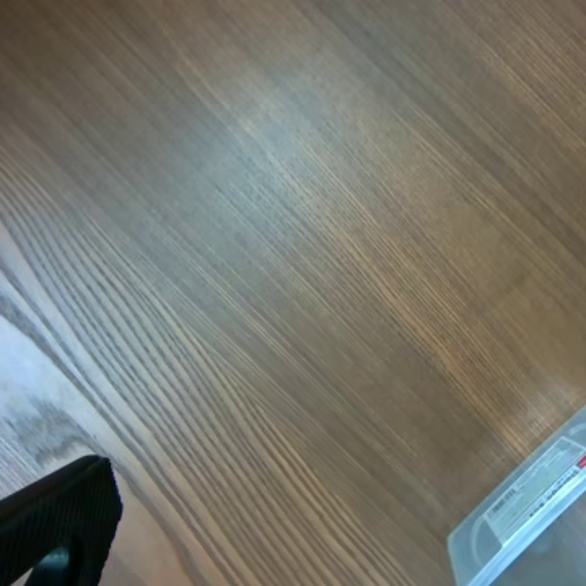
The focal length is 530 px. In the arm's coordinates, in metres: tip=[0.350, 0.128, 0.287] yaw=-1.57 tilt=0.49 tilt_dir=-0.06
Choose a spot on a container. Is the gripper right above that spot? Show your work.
Container: at (568, 544)
Where the gripper would land: (358, 351)
Error right in the picture ≈ 0.163 m
Error up in the picture ≈ -0.145 m
Picture right, in the arm's axes = (cos(yaw), sin(yaw)) = (cos(-1.57), sin(-1.57)) = (0.001, -1.000)
Picture up, in the arm's axes = (-sin(yaw), cos(yaw)) = (1.000, 0.001)
Move = error right * picture right + error up * picture up = 0.163 * (0.001, -1.000) + (-0.145) * (1.000, 0.001) = (-0.145, -0.163) m
Goal = tip + move = (0.350, 0.128) + (-0.145, -0.163) = (0.205, -0.035) m
Length of the move = sqrt((-0.145)^2 + (-0.163)^2) = 0.218 m
Lined up (within 0.02 m)? 0.218 >= 0.02, so no
